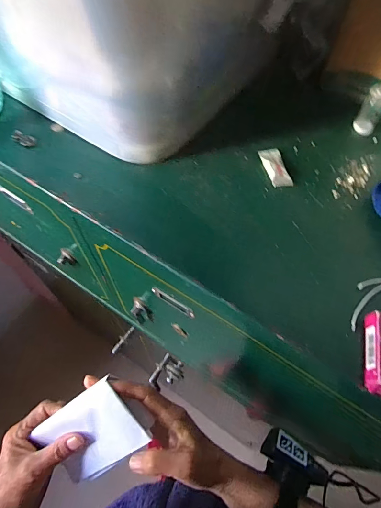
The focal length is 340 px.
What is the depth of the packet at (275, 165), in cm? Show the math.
Edge pixels: (267, 149), (283, 187)
Actual size: about 4.6 cm
Size in pixels = sqrt((283 - 267)^2 + (187 - 149)^2) = 41 px
Distance from the camera = focal length * actual size / size in pixels = 340 * 4.6 / 41 = 38.1 cm
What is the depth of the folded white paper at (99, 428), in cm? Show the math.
Edge pixels: (34, 444), (114, 390)
Actual size: about 9.6 cm
Size in pixels = sqrt((114 - 34)^2 + (444 - 390)^2) = 97 px
Distance from the camera = focal length * actual size / size in pixels = 340 * 9.6 / 97 = 33.6 cm
